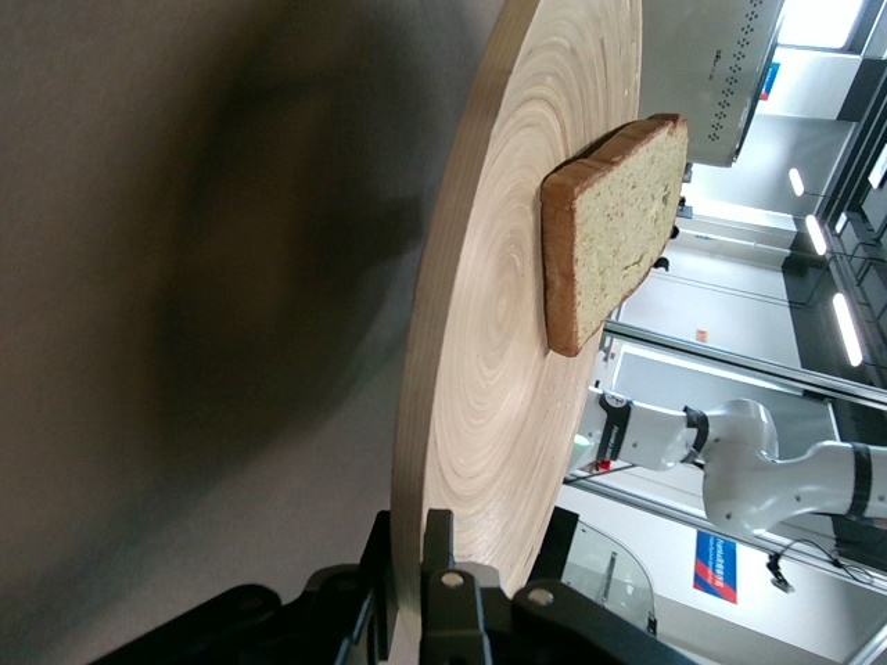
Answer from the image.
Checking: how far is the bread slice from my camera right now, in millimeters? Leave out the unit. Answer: 230
